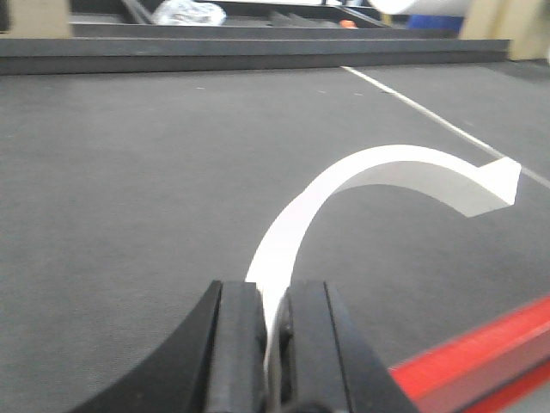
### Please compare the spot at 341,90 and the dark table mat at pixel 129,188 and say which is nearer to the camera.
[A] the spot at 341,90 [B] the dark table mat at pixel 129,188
B

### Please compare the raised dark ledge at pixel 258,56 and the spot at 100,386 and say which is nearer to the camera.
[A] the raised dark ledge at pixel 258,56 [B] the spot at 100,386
B

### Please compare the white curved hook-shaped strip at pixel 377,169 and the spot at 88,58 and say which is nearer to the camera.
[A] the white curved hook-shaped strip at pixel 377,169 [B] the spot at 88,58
A

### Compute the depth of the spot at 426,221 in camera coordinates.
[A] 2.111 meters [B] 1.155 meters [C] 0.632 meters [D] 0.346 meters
C

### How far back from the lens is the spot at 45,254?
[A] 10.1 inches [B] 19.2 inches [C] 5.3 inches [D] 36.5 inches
B

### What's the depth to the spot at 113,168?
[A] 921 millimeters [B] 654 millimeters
B

